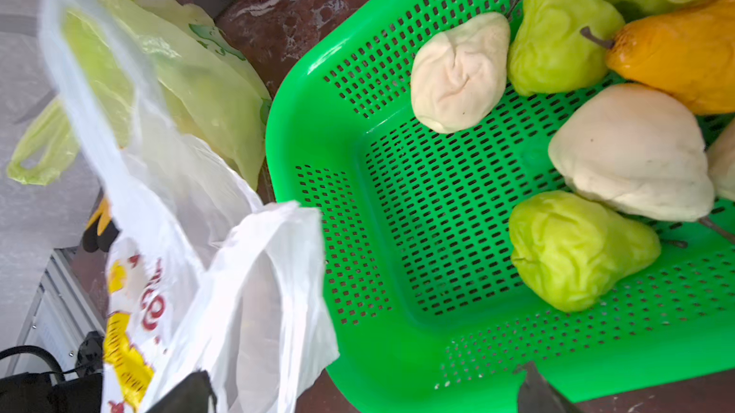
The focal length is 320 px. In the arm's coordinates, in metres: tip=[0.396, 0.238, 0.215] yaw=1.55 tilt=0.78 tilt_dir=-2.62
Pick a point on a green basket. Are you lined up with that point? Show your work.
Green basket: pixel (442, 323)
Spot straight below the gripper: (469, 309)
Gap right in the picture ≈ -0.023 m
Gap up in the picture ≈ -0.012 m
Picture right, in the arm's axes = (cos(yaw), sin(yaw)) = (cos(1.55), sin(1.55)) = (0.021, 1.000)
Picture up, in the arm's axes = (-sin(yaw), cos(yaw)) = (-1.000, 0.021)
Move = gap right × picture right + gap up × picture up = -0.023 × (0.021, 1.000) + (-0.012) × (-1.000, 0.021) = (0.012, -0.023) m
Target = tip + move = (0.396, 0.238) + (0.012, -0.023) = (0.408, 0.215) m
Length of the move = √(0.012² + (-0.023)²) = 0.026 m
Lined up (within 0.02 m)? 0.026 ≥ 0.02, so no
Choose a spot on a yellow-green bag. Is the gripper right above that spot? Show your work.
Yellow-green bag: pixel (217, 97)
Spot straight below the gripper: (469, 309)
Gap right in the picture ≈ -0.214 m
Gap up in the picture ≈ 0.183 m
Picture right, in the arm's axes = (cos(yaw), sin(yaw)) = (cos(1.55), sin(1.55)) = (0.021, 1.000)
Picture up, in the arm's axes = (-sin(yaw), cos(yaw)) = (-1.000, 0.021)
Move = gap right × picture right + gap up × picture up = -0.214 × (0.021, 1.000) + 0.183 × (-1.000, 0.021) = (-0.187, -0.210) m
Target = tip + move = (0.396, 0.238) + (-0.187, -0.210) = (0.209, 0.028) m
Length of the move = √((-0.187)² + (-0.210)²) = 0.281 m
Lined up (within 0.02 m)? 0.281 ≥ 0.02, so no
